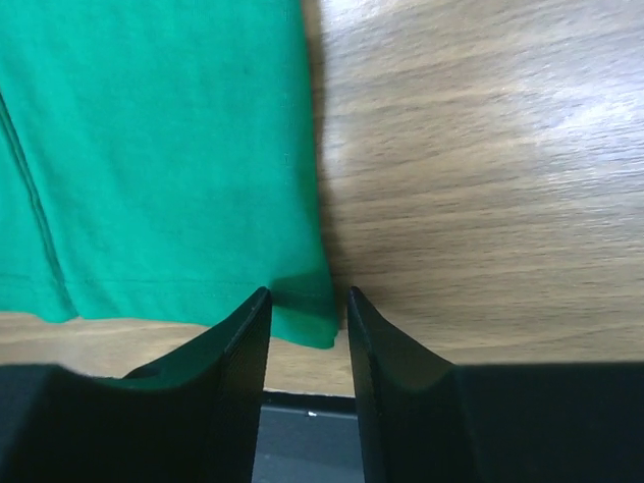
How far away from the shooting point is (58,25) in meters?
0.132

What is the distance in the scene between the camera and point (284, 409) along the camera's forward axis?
198 millimetres

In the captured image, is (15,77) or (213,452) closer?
(213,452)

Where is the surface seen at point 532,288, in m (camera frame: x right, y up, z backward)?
(0.068, -0.015, -0.128)

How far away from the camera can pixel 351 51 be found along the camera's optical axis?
0.111 m

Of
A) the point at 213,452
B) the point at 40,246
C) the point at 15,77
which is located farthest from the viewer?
the point at 40,246

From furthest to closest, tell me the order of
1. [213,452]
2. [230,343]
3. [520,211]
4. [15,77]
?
[15,77], [520,211], [230,343], [213,452]

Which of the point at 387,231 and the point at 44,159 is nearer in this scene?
the point at 387,231

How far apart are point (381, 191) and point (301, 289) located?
0.050 metres

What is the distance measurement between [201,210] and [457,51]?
3.94 inches

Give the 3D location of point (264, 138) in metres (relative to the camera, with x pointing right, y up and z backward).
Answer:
(-0.018, 0.033, -0.128)

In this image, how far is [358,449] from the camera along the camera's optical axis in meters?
0.195

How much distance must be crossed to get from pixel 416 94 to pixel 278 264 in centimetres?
7.6

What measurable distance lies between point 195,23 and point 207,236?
7.3 cm

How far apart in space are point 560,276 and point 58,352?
0.268 metres

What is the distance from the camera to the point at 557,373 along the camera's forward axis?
0.033 meters

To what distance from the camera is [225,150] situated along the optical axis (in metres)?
0.135

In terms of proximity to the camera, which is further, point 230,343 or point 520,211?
point 520,211

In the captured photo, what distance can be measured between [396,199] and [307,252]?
38mm

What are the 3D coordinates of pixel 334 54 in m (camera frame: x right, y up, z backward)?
(0.004, 0.053, -0.112)

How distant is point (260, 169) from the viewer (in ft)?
0.440

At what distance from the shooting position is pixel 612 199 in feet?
0.356

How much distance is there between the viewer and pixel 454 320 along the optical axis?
0.469 ft
